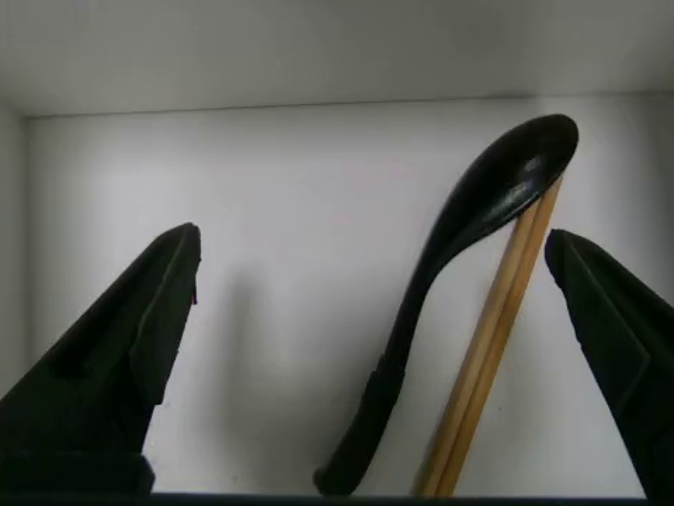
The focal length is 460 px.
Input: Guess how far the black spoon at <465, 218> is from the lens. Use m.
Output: 0.189
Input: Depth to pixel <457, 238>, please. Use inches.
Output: 7.5
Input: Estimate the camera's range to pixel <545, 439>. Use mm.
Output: 200
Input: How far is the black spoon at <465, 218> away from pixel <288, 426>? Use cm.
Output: 11.1
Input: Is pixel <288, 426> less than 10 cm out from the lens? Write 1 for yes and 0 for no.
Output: 0
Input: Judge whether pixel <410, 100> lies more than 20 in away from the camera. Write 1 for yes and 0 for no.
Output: 0
